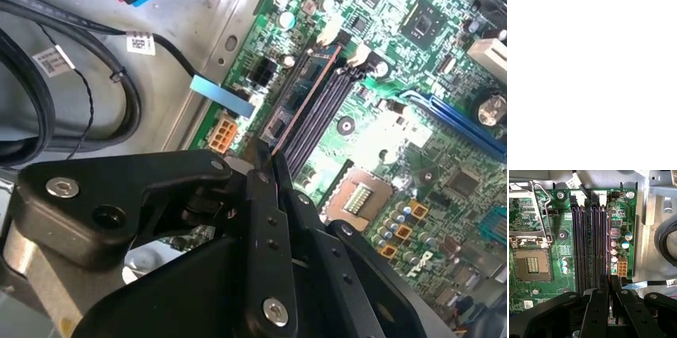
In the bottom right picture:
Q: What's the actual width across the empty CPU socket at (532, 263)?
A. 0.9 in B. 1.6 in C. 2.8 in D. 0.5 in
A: B.
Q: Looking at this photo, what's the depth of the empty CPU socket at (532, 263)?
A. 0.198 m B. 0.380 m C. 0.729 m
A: A.
